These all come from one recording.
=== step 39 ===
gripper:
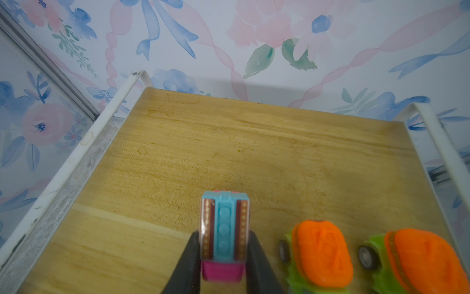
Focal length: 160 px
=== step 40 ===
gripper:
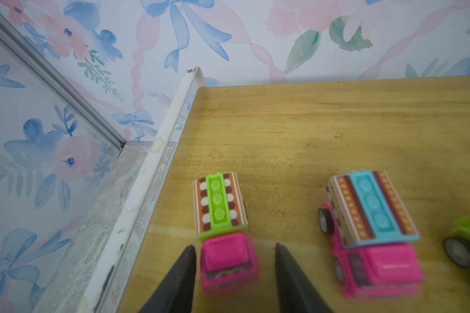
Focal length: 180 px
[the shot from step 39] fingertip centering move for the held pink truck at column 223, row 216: right 2 mm, up 22 mm
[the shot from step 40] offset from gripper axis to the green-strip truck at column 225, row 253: left 3 mm, up 14 mm
